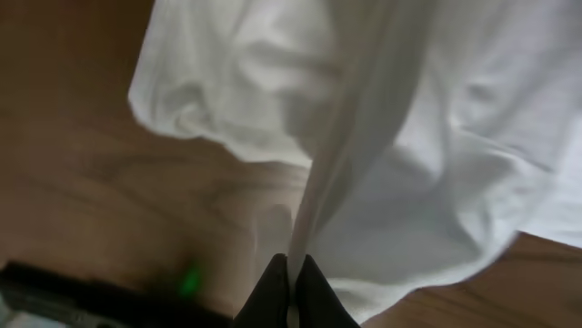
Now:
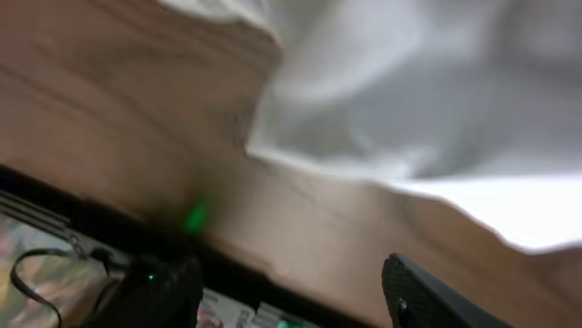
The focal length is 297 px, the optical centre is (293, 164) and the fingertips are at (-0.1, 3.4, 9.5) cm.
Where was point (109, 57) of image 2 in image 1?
[118, 164]
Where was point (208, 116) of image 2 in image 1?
[193, 196]
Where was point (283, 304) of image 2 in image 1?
out of view
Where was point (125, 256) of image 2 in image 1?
[128, 327]
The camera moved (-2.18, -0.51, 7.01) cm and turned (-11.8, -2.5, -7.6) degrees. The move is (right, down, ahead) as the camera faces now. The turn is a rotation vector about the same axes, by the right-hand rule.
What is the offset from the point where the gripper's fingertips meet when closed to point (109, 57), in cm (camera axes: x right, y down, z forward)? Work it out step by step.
Same point in image 1: (118, 164)
Lens distortion: small
Without the rotation = (118, 164) rotated by (11.8, 2.5, 7.6) degrees = (136, 80)
Shift in x = 136 - 109 = 27 px
Pixels from centre = 136 - 293 = -157 px
Depth = (focal length * move right - pixels from centre * move ahead) / shift = (297 * (-2.18) - (-157) * 7.01) / 27 = (-647.46 - (-1100.57)) / 27 = 453.11 / 27 = 16.8 cm
Right of the camera ≈ -10.6 cm
Down from the camera ≈ -6.1 cm
Offset = (right, down, depth) - fingertips = (-10.6, -6.1, 16.8) - (-0.1, 3.4, 9.5) = (-10.5, -9.5, 7.3) cm
Between the fingers? no
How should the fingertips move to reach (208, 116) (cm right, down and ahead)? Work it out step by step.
Same point in image 1: (193, 196)
Lens distortion: small
Without the rotation = (193, 196) rotated by (11.8, 2.5, 7.6) degrees = (208, 122)
Shift in y = 122 - 116 = 6 px, too small to triangulate
Depth ≈ 17.8 cm
Right of the camera = (x - centre x) * depth / focal length = (208 - 293) * 17.8 / 297 = -5.1 cm
Down from the camera = (y - centre y) * depth / focal length = (116 - 164) * 17.8 / 297 = -2.9 cm
Offset = (right, down, depth) - fingertips = (-5.1, -2.9, 17.8) - (-0.1, 3.4, 9.5) = (-5.0, -6.3, 8.3) cm
Between the fingers? no
